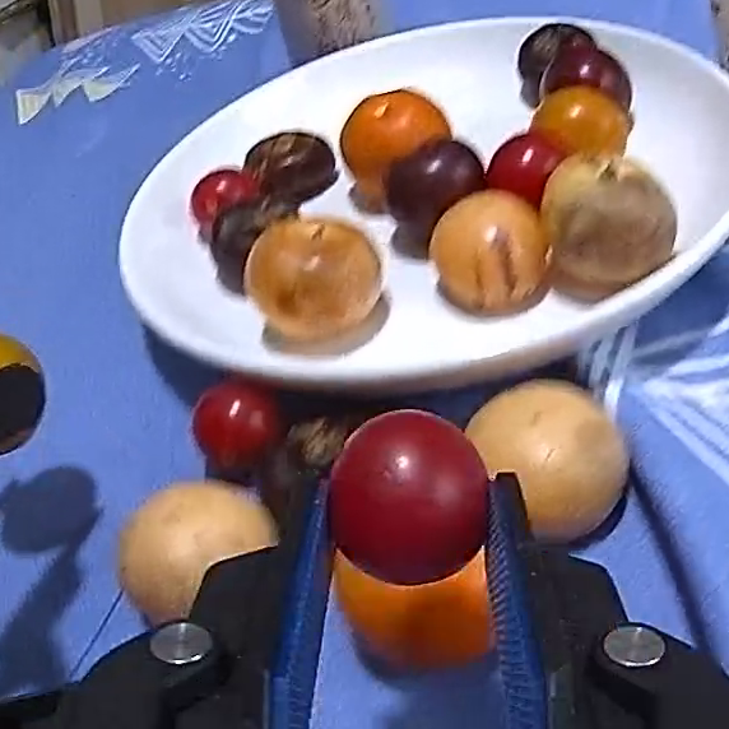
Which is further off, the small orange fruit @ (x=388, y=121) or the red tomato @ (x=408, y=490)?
The small orange fruit
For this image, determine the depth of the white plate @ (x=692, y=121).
About 30.4 cm
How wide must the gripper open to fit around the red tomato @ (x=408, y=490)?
About 2.5 cm
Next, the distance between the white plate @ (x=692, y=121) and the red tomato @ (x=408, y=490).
About 24.3 cm
